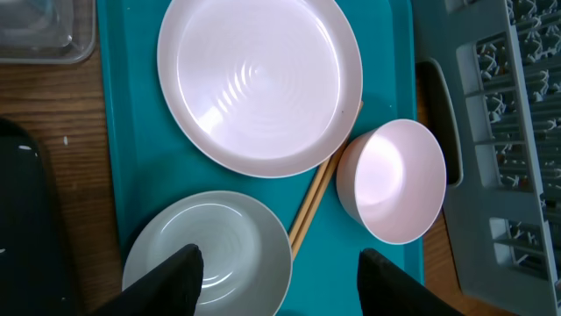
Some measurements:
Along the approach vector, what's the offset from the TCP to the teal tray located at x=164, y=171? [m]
About 0.130 metres.
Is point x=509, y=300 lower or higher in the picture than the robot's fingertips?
Lower.
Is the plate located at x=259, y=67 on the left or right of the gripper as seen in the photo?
Left.
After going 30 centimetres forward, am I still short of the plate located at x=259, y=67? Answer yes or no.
No.
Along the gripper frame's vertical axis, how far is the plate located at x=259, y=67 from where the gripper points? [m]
Up: 0.034 metres.
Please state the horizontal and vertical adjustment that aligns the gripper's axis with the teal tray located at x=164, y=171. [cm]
Left: 9.4 centimetres; down: 3.8 centimetres.
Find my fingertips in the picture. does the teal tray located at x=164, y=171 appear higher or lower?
Higher.
